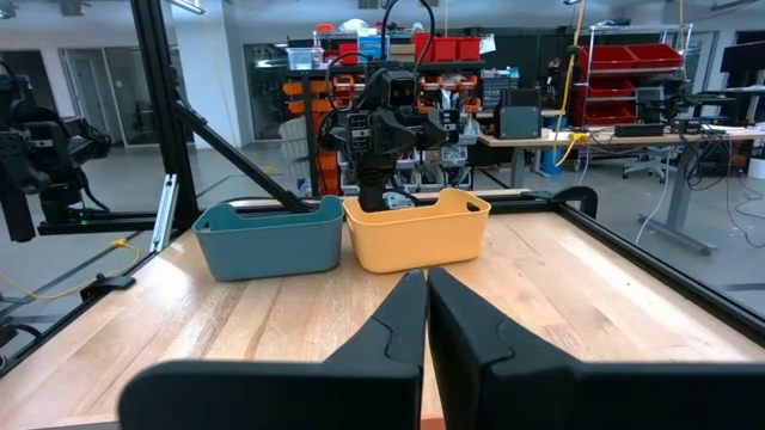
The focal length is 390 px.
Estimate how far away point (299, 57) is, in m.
2.70
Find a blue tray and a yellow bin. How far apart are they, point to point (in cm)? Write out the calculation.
Blue tray: at (271, 245), depth ≈ 51.6 cm
Yellow bin: at (426, 237), depth ≈ 54.2 cm
Gap in the image plane ≈ 20.9 cm
Depth gap = 54.2 − 51.6 = 2.6 cm
Total distance = √(gap in the image plane² + depth gap²) = √(20.9² + 2.6²) = 21.1 cm
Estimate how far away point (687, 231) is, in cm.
280.9
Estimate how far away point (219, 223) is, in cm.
61.9
